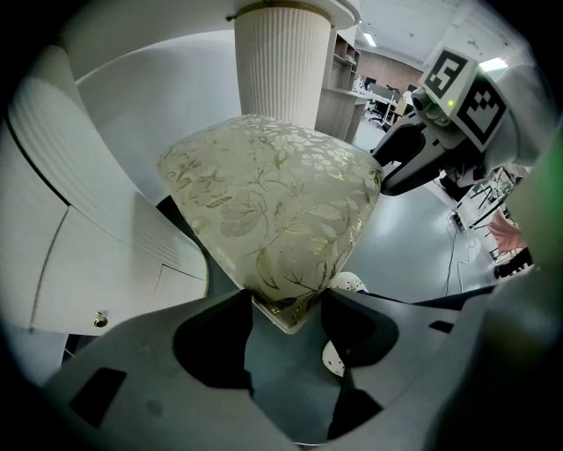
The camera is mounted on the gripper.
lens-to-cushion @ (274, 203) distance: 10.1 centimetres
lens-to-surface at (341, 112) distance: 93.7 centimetres
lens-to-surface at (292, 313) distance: 7.3 centimetres
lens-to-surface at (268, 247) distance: 8.6 centimetres
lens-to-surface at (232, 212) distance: 9.8 centimetres
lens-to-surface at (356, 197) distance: 10.6 centimetres
